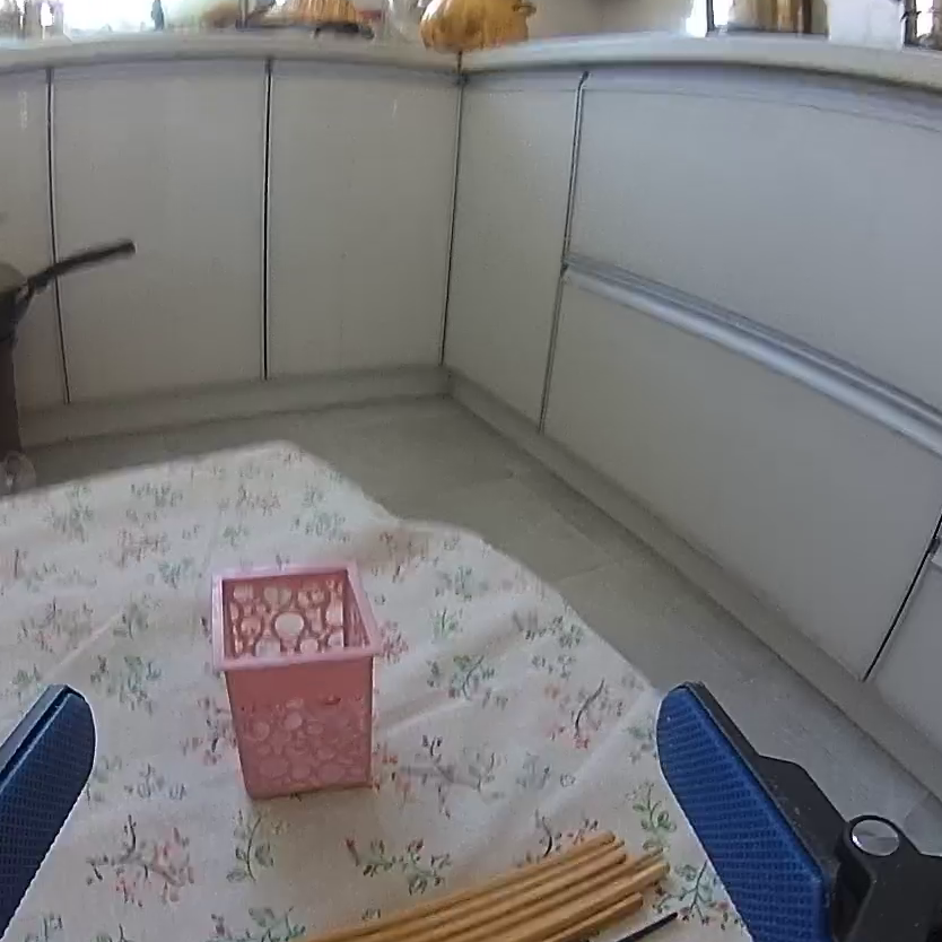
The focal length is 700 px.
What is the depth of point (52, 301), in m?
1.16
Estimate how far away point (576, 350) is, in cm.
111.1
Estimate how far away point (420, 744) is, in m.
0.39
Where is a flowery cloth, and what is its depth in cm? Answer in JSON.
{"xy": [514, 738], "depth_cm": 39.5}
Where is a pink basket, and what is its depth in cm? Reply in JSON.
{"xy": [313, 712], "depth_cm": 32.5}
